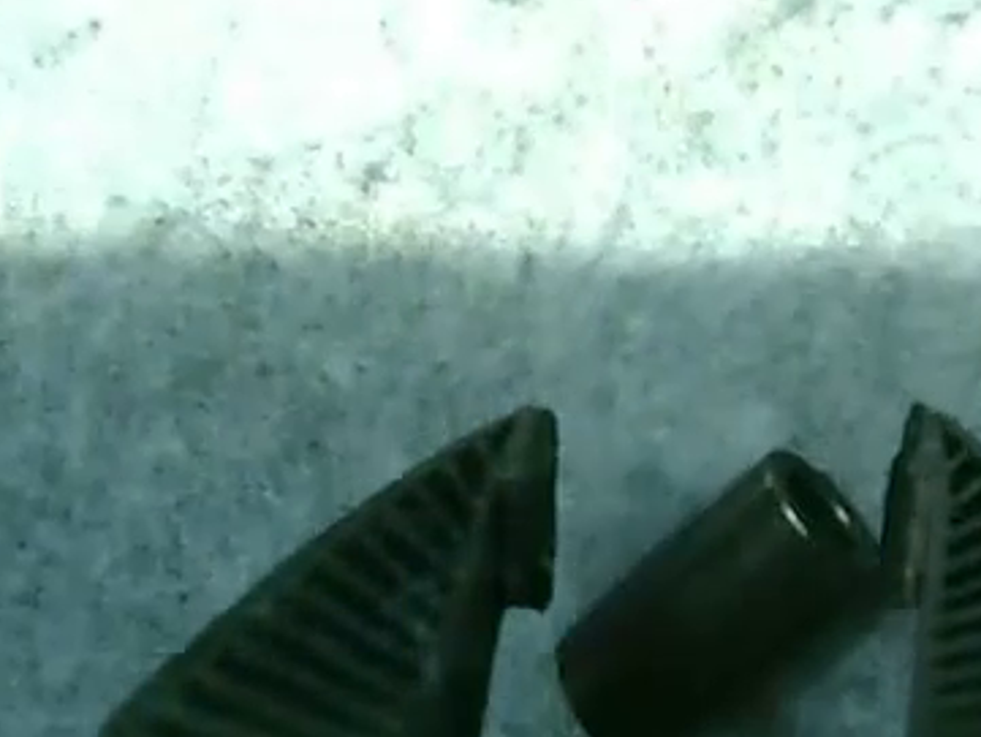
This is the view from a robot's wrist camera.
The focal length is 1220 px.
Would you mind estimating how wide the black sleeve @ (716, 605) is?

Around 1.8cm

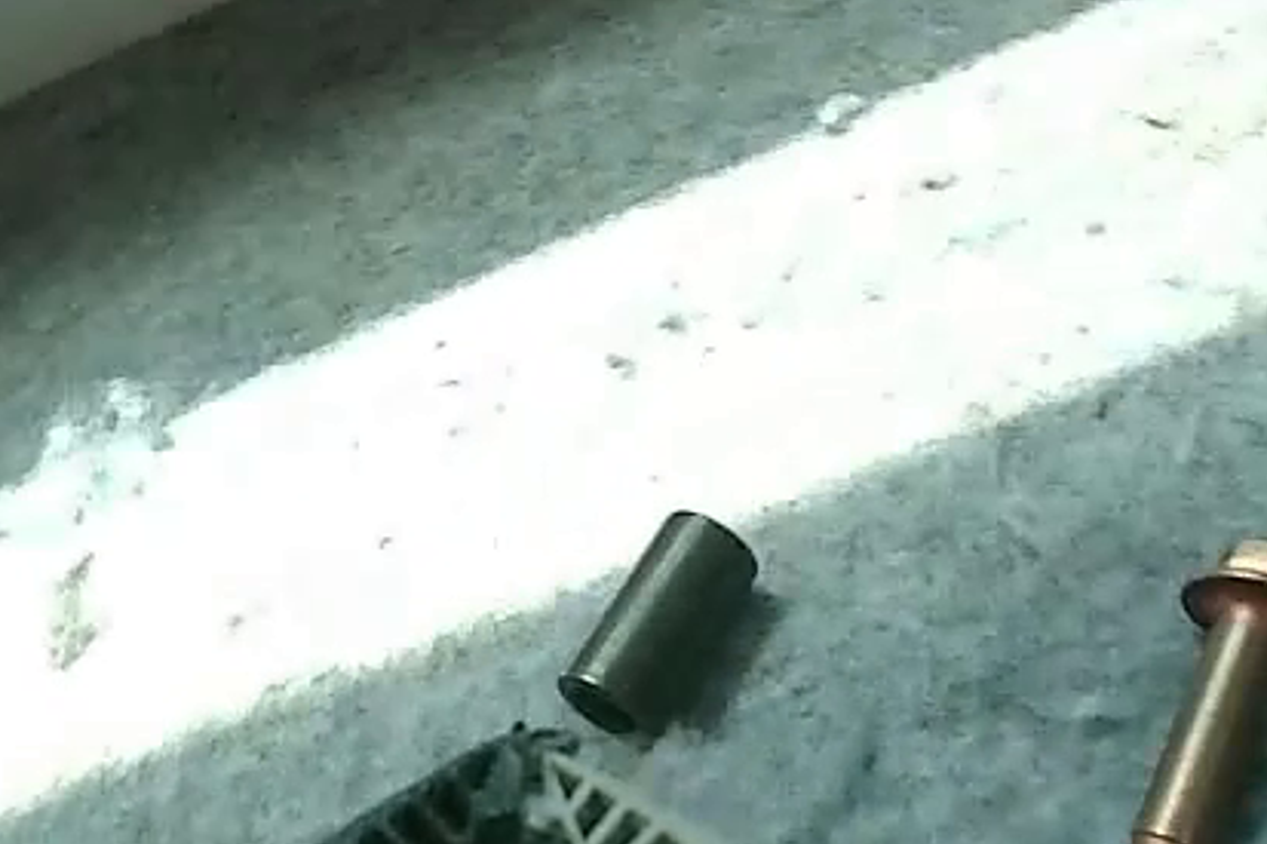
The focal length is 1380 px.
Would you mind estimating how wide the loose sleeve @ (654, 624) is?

Around 1.9cm

